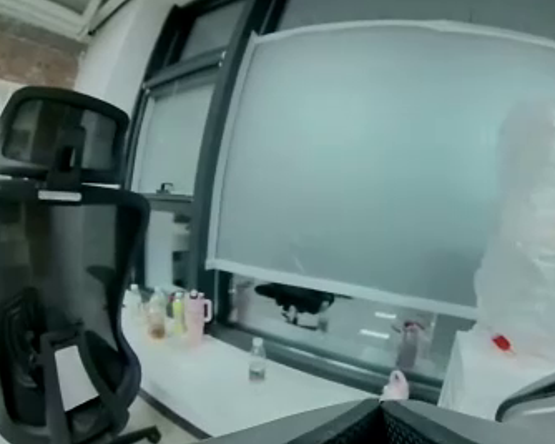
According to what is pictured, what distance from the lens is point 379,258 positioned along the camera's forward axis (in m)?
0.916

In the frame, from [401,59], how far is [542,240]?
40.16 inches

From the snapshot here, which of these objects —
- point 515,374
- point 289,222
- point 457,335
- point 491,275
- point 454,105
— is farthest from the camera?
point 289,222

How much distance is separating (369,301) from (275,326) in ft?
1.842

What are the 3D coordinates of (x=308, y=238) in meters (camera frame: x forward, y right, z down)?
(1.104, 0.130, 0.070)

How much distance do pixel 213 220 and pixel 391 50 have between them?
1.162 m

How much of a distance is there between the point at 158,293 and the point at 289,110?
1220mm

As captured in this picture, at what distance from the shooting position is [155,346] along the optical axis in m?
1.208

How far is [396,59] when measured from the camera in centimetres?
94.0

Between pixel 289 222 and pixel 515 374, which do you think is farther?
pixel 289 222

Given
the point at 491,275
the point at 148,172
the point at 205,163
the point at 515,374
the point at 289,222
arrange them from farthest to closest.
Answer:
the point at 148,172 → the point at 205,163 → the point at 289,222 → the point at 491,275 → the point at 515,374

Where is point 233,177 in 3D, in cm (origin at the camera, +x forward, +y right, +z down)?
(137.6, -22.8, -23.0)

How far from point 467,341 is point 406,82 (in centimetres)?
100.3

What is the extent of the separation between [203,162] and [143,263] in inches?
44.34

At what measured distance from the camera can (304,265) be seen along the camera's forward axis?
110.7 centimetres

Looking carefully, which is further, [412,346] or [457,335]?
[412,346]

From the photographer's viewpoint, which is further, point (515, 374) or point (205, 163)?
point (205, 163)

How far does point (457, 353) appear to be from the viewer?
0.350 metres

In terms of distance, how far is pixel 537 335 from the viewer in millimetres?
207

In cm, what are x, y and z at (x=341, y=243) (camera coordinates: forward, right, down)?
(101.4, 25.7, 8.5)

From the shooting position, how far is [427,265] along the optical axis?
31.70 inches

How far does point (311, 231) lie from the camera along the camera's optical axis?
1.097m

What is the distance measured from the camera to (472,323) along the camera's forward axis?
0.709 meters
